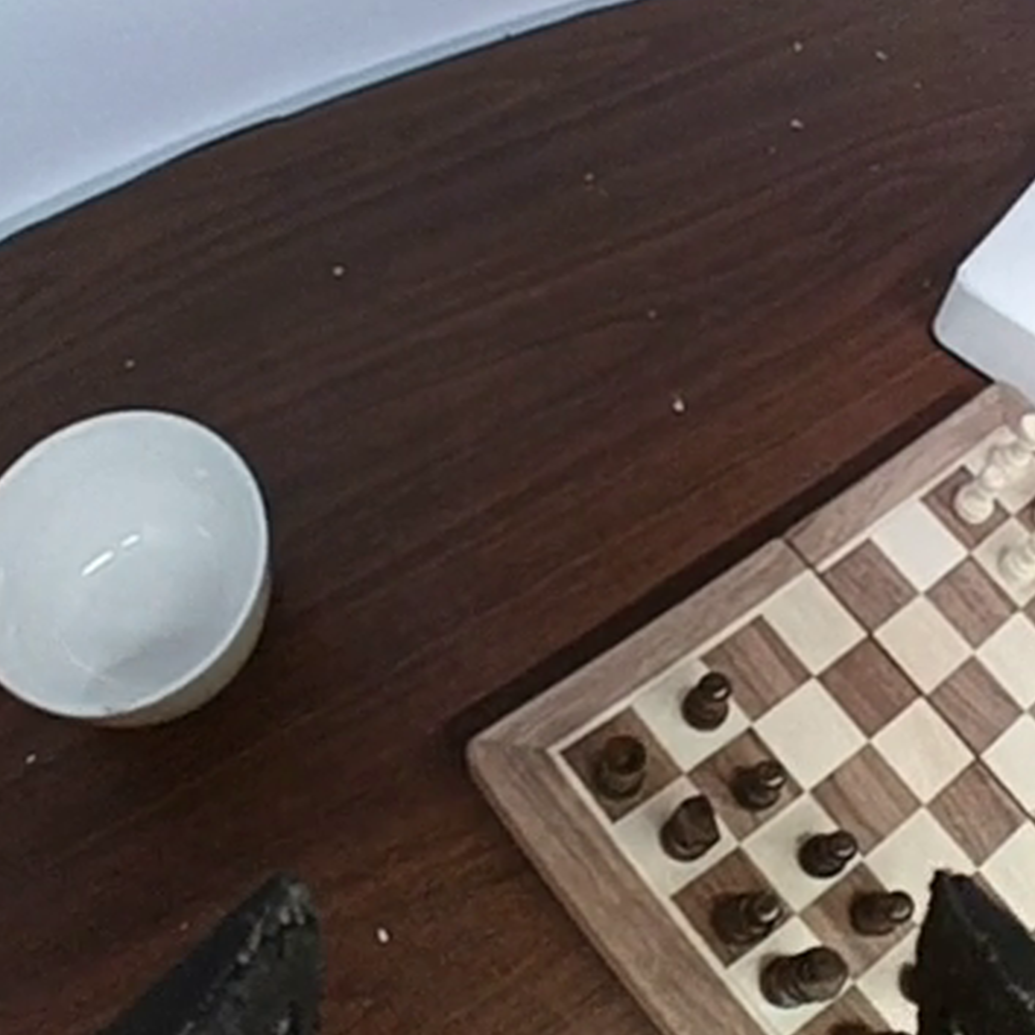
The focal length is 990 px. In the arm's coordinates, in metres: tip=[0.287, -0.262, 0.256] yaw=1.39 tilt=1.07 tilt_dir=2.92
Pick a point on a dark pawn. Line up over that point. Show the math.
Dark pawn: pixel (808, 977)
Where the gripper would land: (568, 1018)
Offset right in the image ≈ 0.073 m
Offset up in the image ≈ 0.009 m
Image right, in the arm's axes = (cos(yaw), sin(yaw)) = (cos(1.39), sin(1.39)) = (0.180, 0.984)
Image up, in the arm's axes = (-sin(yaw), cos(yaw)) = (-0.984, 0.180)
Move = offset right · image right + offset up · image up = 0.073 · (0.180, 0.984) + 0.009 · (-0.984, 0.180) = (0.004, 0.073) m
New position = tip + move = (0.287, -0.262) + (0.004, 0.073) = (0.291, -0.189) m
Distance to move = √(0.004² + 0.073²) = 0.073 m
Lined up before moving (within 0.02 m)? 0.073 ≥ 0.02, so no
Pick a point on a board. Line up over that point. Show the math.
Board: pixel (951, 726)
Where the gripper would land: (568, 1018)
Offset right in the image ≈ 0.136 m
Offset up in the image ≈ 0.098 m
Image right, in the arm's axes = (cos(yaw), sin(yaw)) = (cos(1.39), sin(1.39)) = (0.180, 0.984)
Image up, in the arm's axes = (-sin(yaw), cos(yaw)) = (-0.984, 0.180)
Move = offset right · image right + offset up · image up = 0.136 · (0.180, 0.984) + 0.098 · (-0.984, 0.180) = (-0.072, 0.151) m
New position = tip + move = (0.287, -0.262) + (-0.072, 0.151) = (0.215, -0.111) m
Distance to move = √((-0.072)² + 0.151²) = 0.167 m
Lined up before moving (within 0.02 m)? 0.167 ≥ 0.02, so no
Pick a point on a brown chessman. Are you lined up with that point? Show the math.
Brown chessman: pixel (706, 706)
Where the gripper would land: (568, 1018)
Offset right in the image ≈ 0.043 m
Offset up in the image ≈ 0.102 m
Image right, in the arm's axes = (cos(yaw), sin(yaw)) = (cos(1.39), sin(1.39)) = (0.180, 0.984)
Image up, in the arm's axes = (-sin(yaw), cos(yaw)) = (-0.984, 0.180)
Move = offset right · image right + offset up · image up = 0.043 · (0.180, 0.984) + 0.102 · (-0.984, 0.180) = (-0.093, 0.061) m
New position = tip + move = (0.287, -0.262) + (-0.093, 0.061) = (0.194, -0.201) m
Distance to move = √((-0.093)² + 0.061²) = 0.111 m
Lined up (within 0.02 m)? 0.111 ≥ 0.02, so no
